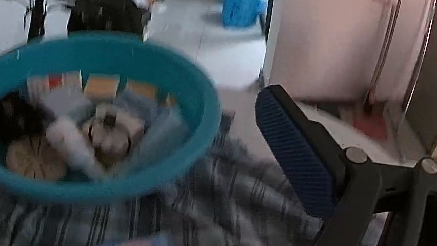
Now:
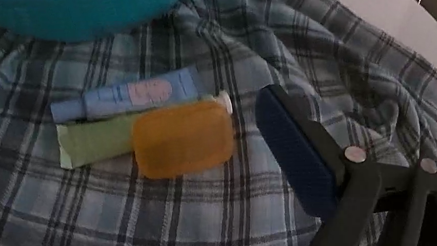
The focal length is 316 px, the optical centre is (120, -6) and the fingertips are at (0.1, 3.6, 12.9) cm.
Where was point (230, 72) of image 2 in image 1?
[194, 236]
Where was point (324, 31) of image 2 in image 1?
[277, 197]
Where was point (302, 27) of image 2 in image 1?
[258, 196]
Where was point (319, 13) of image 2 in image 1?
[276, 181]
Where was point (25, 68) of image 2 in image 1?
[43, 224]
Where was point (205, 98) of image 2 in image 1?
out of view
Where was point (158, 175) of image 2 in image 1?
out of view
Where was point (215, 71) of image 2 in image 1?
[184, 235]
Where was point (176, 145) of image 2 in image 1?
out of view
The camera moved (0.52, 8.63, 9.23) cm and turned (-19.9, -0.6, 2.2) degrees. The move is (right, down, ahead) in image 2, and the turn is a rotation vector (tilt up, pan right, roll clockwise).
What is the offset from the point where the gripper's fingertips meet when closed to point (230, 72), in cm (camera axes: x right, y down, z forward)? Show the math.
Match in image 1: (194, 236)
Lens distortion: too large to triangulate
Depth ≈ 21.6 cm
Right of the camera ≈ 8.0 cm
Down from the camera ≈ 5.7 cm
From the fingertips = (right, down, depth) - fingertips = (8.0, 5.7, 21.6) - (0.1, 3.6, 12.9) = (7.9, 2.1, 8.7) cm
Is that point where the fingertips would close? no
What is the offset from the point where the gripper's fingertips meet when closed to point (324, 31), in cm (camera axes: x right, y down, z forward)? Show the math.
Match in image 1: (277, 197)
Lens distortion: too large to triangulate
Depth ≈ 23.6 cm
Right of the camera ≈ 18.1 cm
Down from the camera ≈ 3.3 cm
From the fingertips = (right, down, depth) - fingertips = (18.1, 3.3, 23.6) - (0.1, 3.6, 12.9) = (18.0, -0.3, 10.7) cm
Is that point where the fingertips would close? no
